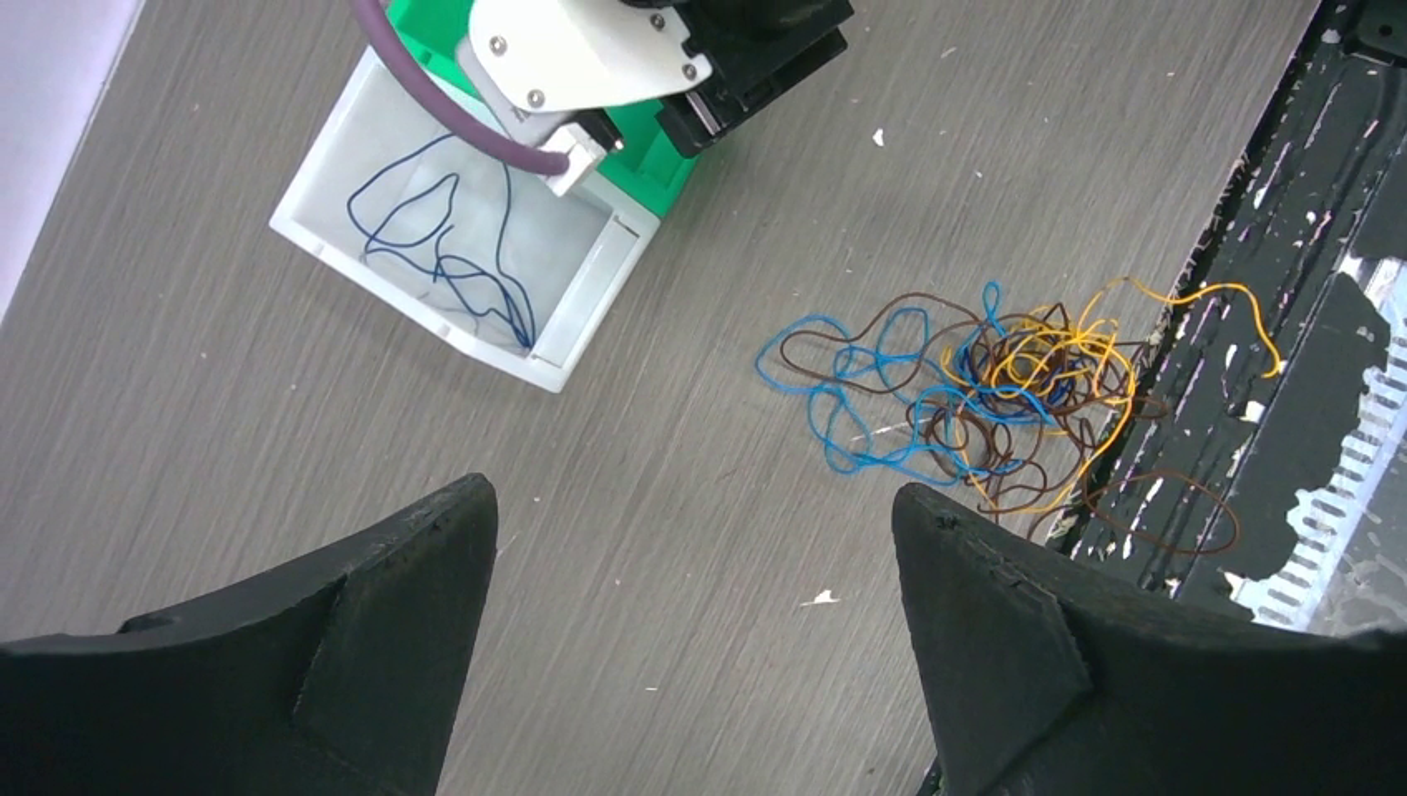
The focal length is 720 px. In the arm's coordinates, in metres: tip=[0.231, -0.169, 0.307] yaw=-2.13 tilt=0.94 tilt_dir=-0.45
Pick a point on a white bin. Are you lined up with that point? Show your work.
White bin: at (578, 236)
Spot straight below the gripper: (772, 458)
Offset right in the picture ≈ -0.121 m
Offset up in the picture ≈ 0.140 m
Picture right, in the arm's axes = (cos(yaw), sin(yaw)) = (cos(-2.13), sin(-2.13)) = (-0.531, -0.848)
Picture up, in the arm's axes = (-sin(yaw), cos(yaw)) = (0.848, -0.531)
Move = offset right × picture right + offset up × picture up = -0.121 × (-0.531, -0.848) + 0.140 × (0.848, -0.531) = (0.183, 0.028) m
Target = tip + move = (0.231, -0.169) + (0.183, 0.028) = (0.414, -0.141) m
Distance to move = √(0.183² + 0.028²) = 0.185 m
Lined up (within 0.02 m)? 0.185 ≥ 0.02, so no
